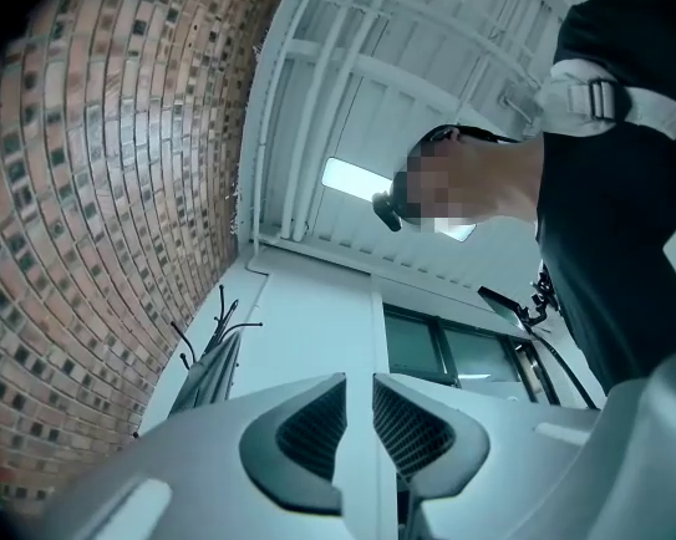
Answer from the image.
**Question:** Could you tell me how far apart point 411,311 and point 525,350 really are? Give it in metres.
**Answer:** The distance is about 2.93 metres.

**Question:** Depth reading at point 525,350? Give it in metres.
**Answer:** 2.45 metres, roughly.

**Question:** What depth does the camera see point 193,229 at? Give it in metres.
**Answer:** It's 0.92 metres away.

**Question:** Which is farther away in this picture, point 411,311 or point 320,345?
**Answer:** Point 411,311 is deeper.

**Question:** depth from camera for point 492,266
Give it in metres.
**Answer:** 1.96 metres from the camera.

